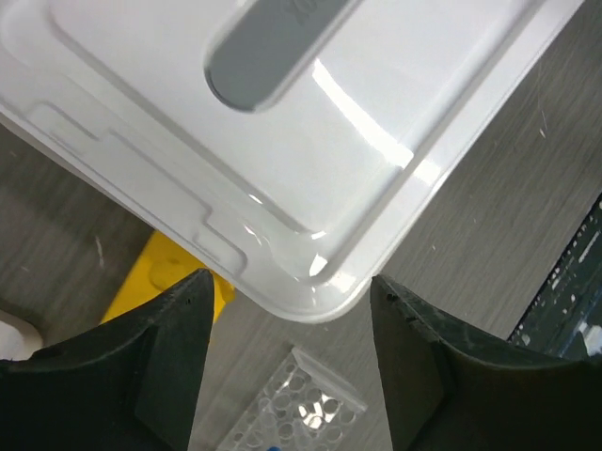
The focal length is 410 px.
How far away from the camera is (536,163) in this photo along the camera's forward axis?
1.320 feet

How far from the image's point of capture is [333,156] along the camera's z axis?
0.625ft

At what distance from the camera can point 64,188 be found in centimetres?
30.9

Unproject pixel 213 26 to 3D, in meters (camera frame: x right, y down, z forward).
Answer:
(-0.038, -0.085, 0.173)

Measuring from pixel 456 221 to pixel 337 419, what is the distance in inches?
8.58

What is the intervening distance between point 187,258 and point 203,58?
12.0 centimetres

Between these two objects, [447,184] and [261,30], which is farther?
[447,184]

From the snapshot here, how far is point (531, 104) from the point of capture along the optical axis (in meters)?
0.394

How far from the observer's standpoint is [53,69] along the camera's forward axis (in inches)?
6.31

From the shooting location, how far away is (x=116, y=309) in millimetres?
240

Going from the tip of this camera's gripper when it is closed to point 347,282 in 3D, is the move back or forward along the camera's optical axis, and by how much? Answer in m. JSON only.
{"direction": "forward", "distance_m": 0.050}

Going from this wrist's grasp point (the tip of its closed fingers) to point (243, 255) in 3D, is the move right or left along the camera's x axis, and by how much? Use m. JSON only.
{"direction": "left", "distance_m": 0.022}

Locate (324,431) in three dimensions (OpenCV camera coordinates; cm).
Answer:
(2.1, 19.3, 37.7)

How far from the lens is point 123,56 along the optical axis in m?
0.165

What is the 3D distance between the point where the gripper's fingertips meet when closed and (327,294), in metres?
0.054

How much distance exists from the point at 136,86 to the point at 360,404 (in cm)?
31.8

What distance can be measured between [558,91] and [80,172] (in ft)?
1.407

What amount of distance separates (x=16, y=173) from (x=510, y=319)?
463 mm

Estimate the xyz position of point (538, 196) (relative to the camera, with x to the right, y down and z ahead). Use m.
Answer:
(0.238, -0.029, 0.407)

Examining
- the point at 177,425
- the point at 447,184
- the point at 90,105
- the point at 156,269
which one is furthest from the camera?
the point at 447,184

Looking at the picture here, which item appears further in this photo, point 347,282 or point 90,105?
point 347,282

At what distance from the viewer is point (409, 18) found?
19.4 cm

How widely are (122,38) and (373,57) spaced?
0.110 metres

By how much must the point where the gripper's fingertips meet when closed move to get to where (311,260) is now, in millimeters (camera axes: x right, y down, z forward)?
(9, -2, 44)

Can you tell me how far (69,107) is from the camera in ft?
0.532

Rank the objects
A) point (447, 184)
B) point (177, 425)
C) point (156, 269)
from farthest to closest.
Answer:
1. point (447, 184)
2. point (156, 269)
3. point (177, 425)
